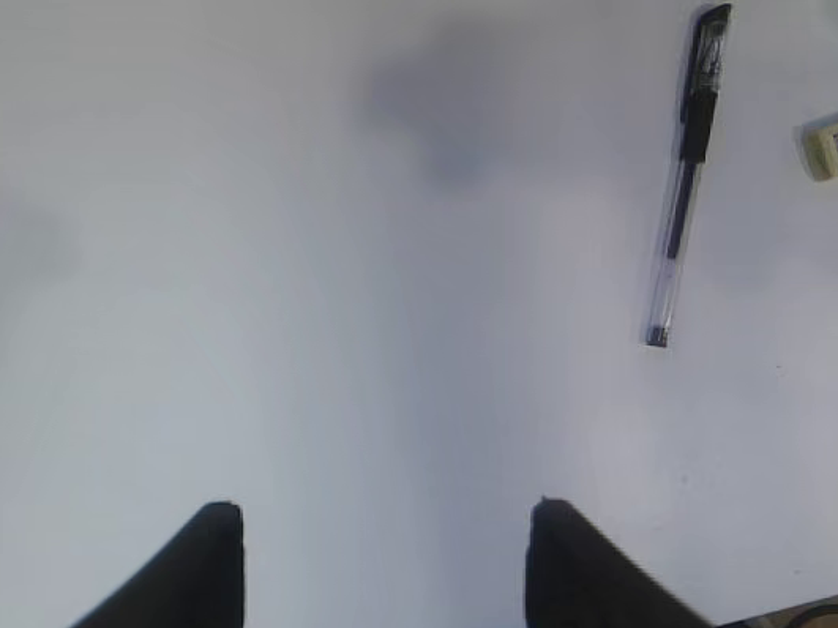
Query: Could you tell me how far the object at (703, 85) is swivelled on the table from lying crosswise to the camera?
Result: roughly 82 degrees
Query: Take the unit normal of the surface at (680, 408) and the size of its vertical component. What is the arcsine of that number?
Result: roughly 90 degrees
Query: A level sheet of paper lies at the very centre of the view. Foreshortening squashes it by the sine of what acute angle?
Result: roughly 80 degrees
